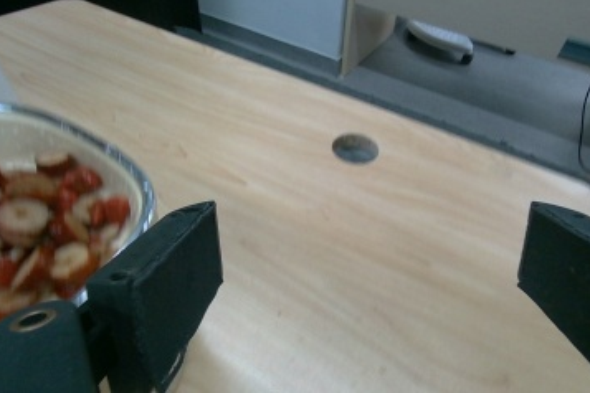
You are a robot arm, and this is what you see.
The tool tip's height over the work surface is 16 centimeters.
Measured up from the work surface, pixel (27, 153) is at 11 centimeters.
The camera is 24 centimeters above the work surface.
